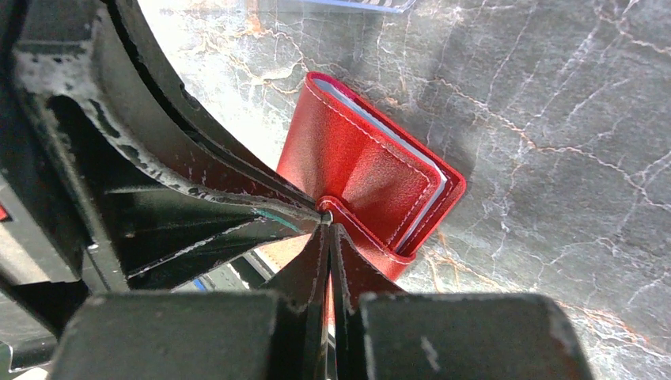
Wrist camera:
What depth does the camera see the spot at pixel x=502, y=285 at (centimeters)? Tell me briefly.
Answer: The depth of the spot at pixel x=502, y=285 is 13 centimeters.
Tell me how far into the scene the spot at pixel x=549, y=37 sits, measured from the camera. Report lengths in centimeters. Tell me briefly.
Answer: The spot at pixel x=549, y=37 sits 10 centimeters from the camera.
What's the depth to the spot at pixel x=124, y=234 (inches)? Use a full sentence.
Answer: The estimated depth of the spot at pixel x=124, y=234 from the camera is 4 inches.
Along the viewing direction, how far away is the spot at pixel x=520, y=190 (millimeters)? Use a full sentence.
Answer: The spot at pixel x=520, y=190 has a depth from the camera of 115 millimeters.
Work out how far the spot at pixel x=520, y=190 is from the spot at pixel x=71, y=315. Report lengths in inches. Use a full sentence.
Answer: A string stretched from the spot at pixel x=520, y=190 to the spot at pixel x=71, y=315 would measure 6 inches.
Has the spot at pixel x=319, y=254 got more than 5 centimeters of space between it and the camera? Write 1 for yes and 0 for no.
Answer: 1
